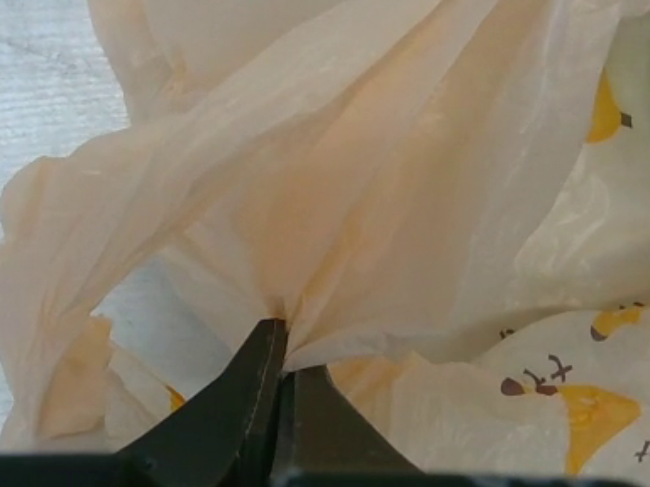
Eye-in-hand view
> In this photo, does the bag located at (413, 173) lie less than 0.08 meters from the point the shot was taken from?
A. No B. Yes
A. No
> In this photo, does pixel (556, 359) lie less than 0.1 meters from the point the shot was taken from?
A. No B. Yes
A. No
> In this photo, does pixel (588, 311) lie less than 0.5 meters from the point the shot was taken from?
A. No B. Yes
B. Yes
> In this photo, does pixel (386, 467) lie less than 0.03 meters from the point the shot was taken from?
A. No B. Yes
A. No
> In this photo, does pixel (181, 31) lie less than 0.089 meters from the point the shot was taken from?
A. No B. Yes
A. No
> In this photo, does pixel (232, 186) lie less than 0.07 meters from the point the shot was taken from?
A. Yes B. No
B. No
